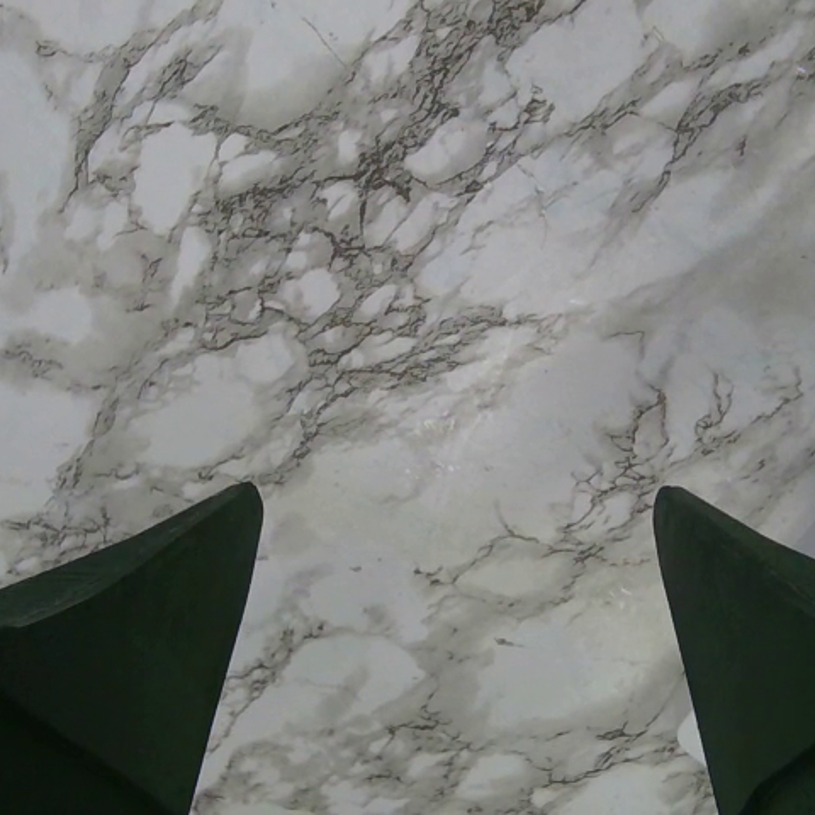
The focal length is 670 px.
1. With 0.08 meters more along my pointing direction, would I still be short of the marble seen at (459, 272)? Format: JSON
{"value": true}
